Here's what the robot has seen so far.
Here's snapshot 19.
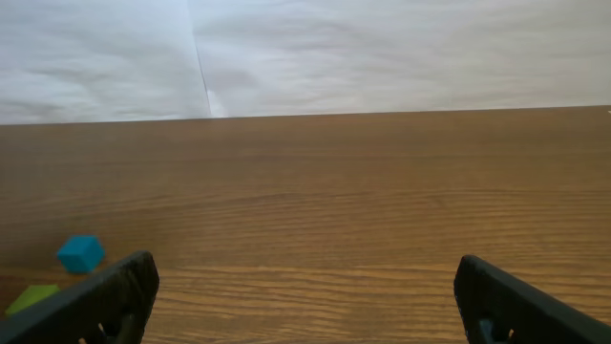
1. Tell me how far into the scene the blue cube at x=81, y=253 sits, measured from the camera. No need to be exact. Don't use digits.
three hundred ten millimetres
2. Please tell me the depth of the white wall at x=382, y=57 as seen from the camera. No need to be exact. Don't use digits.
five hundred fifty-seven millimetres
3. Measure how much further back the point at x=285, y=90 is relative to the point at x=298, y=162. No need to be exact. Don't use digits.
one hundred twenty-two millimetres
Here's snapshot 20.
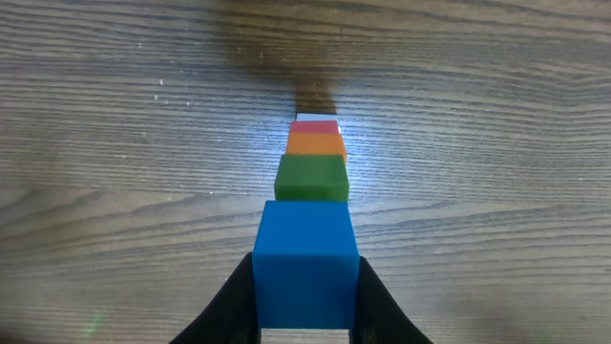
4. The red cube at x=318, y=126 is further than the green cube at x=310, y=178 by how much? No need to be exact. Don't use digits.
forty-nine millimetres
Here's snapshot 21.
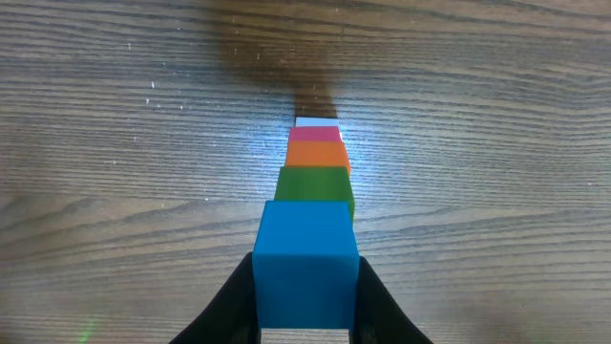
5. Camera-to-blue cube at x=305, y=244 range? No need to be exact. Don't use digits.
eighty-two millimetres
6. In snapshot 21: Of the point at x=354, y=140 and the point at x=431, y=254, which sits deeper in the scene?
the point at x=431, y=254
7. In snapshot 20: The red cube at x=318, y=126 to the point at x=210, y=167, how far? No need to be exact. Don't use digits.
ninety-four millimetres
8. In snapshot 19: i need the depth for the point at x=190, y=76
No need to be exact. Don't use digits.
five hundred ninety-seven millimetres
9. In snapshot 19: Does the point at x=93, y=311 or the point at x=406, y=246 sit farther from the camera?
the point at x=406, y=246
